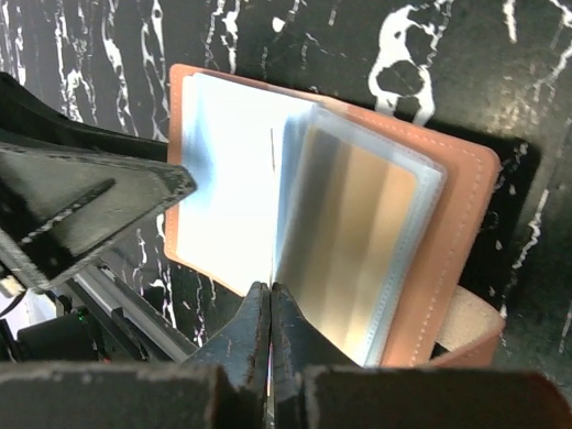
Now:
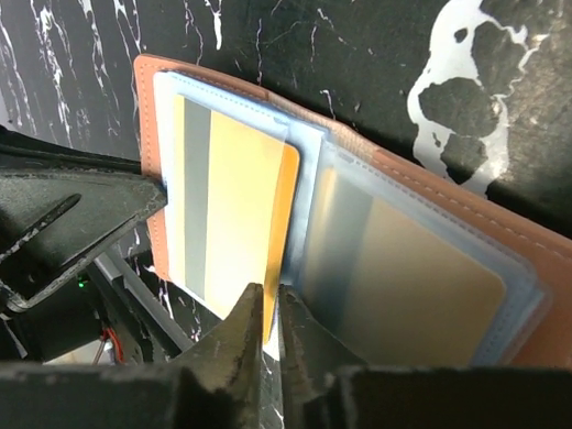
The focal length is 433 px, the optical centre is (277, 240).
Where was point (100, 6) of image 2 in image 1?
[130, 59]
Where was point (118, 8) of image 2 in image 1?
[146, 58]
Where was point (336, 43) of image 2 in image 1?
[319, 53]
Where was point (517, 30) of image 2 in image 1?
[428, 26]
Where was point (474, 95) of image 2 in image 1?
[409, 69]
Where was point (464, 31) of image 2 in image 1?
[399, 32]
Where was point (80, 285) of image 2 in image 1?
[80, 318]
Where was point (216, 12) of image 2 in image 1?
[231, 48]
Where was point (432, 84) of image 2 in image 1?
[384, 67]
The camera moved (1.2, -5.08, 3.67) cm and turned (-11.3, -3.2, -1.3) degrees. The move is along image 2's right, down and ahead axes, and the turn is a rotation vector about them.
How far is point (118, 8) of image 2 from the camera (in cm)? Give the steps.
Same point in image 1: (146, 58)
Lens distortion: small
Without the rotation = (146, 58) rotated by (11.3, 3.2, 1.3) degrees = (164, -52)
Shift in y = -52 - 8 = -60 px
Pixels from centre = -52 - 240 = -292 px
Depth = (focal length · move down - pixels from centre · move ahead) / shift = (433 · (-5.08) - (-292) · 3.67) / (-60) = (-2199.64 - (-1071.64)) / (-60) = -1128 / (-60) = 18.8 cm
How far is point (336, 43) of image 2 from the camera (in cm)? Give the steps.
Same point in image 1: (319, 53)
Lens distortion: small
Without the rotation = (319, 53) rotated by (11.3, 3.2, 1.3) degrees = (356, -60)
Shift in y = -60 - 43 = -103 px
Pixels from centre = -60 - 240 = -300 px
Depth = (focal length · move down - pixels from centre · move ahead) / shift = (433 · (-5.08) - (-300) · 3.67) / (-103) = (-2199.64 - (-1101)) / (-103) = -1098.64 / (-103) = 10.7 cm
